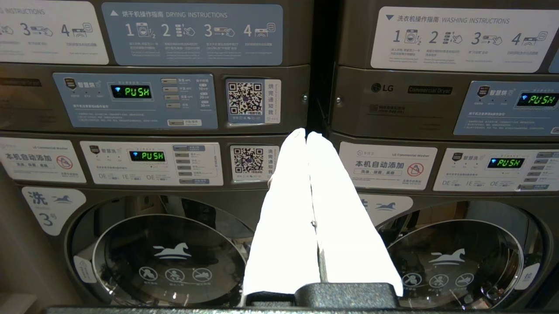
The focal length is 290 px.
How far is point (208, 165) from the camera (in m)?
0.604
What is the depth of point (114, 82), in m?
0.511
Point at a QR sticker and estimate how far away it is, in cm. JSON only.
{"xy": [243, 92], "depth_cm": 52.9}
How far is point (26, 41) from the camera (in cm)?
48.2
